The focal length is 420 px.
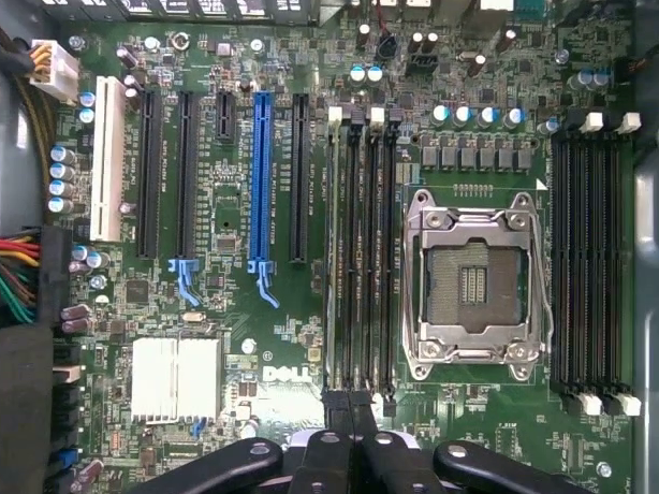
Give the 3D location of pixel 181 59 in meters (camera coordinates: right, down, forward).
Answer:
(-0.082, -0.105, 0.234)

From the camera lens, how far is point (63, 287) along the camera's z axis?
0.219 meters

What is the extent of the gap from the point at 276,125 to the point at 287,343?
0.120 metres

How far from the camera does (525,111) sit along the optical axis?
0.234 m

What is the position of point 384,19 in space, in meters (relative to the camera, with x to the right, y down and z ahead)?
(0.031, -0.127, 0.236)

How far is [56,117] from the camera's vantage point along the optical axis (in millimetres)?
231

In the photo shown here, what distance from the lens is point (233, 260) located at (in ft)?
0.756

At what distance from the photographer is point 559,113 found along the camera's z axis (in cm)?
23.7

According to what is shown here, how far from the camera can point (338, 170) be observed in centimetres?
23.1

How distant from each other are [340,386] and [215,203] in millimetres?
120

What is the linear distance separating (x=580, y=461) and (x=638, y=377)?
0.056 metres

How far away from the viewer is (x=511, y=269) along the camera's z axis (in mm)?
230

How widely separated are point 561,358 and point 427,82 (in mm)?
168

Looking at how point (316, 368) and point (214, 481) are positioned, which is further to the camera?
point (316, 368)

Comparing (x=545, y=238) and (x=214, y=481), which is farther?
(x=545, y=238)

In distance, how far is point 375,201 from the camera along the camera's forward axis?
23.1 centimetres

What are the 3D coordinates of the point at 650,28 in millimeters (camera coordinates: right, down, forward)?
(174, -118, 228)

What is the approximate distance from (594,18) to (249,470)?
0.288 metres

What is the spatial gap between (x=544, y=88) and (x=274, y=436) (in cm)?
24.4

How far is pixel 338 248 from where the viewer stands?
0.754 ft
